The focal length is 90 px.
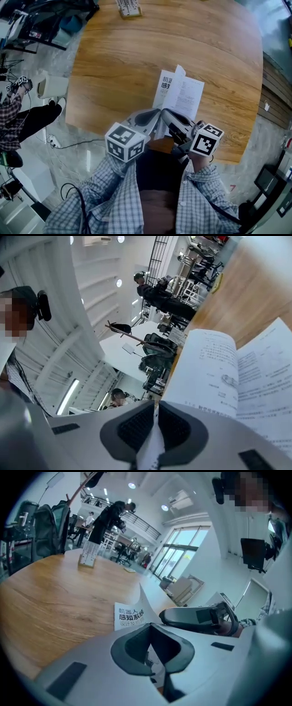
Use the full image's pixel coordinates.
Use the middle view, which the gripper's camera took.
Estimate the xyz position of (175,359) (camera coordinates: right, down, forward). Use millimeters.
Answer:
(244, 51, 687)

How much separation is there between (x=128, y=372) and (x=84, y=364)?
159.4 centimetres

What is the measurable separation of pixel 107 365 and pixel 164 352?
3.539m

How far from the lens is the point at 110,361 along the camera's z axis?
3.301 metres

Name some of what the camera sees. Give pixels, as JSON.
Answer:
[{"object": "single page", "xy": [152, 451]}, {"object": "open printed pages", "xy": [257, 378]}]

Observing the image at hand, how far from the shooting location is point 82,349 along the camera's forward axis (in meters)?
2.293

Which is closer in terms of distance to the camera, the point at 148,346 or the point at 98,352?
the point at 148,346

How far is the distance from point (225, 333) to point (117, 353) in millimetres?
3734

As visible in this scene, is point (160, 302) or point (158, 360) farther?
point (160, 302)

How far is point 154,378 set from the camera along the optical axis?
1560 millimetres

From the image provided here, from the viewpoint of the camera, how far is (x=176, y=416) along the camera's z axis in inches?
2.45

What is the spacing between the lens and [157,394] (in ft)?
7.552

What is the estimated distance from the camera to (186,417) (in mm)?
56

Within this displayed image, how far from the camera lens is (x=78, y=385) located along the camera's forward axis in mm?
2609

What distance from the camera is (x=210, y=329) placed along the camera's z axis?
11.71 inches

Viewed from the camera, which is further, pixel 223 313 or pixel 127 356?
pixel 127 356

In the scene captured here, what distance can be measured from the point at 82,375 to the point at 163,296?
3414mm

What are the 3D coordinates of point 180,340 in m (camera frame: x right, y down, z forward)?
(0.217, -0.082, 0.517)
